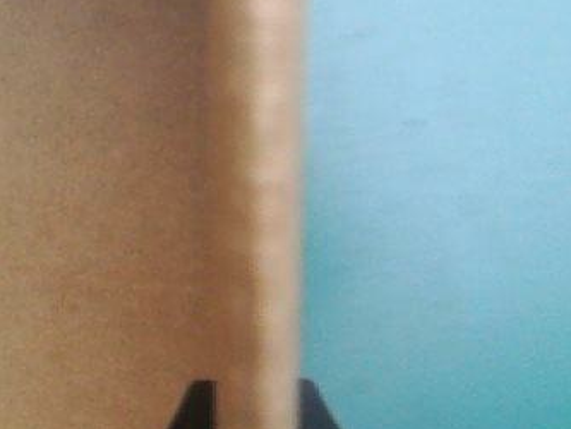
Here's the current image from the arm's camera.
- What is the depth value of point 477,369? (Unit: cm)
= 23.9
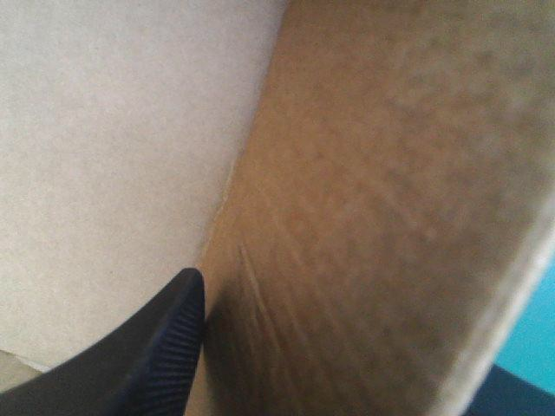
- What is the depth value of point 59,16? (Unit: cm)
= 13.7
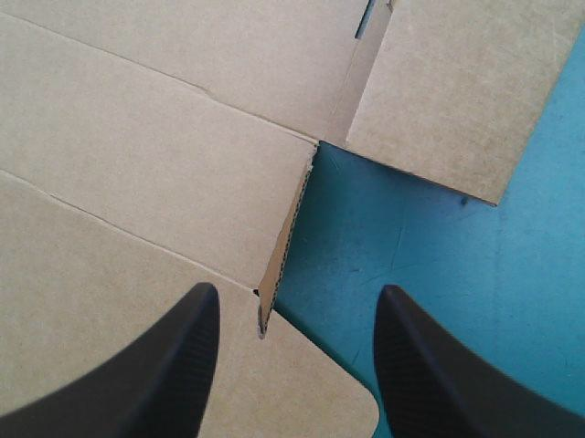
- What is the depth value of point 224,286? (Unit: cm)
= 28.5
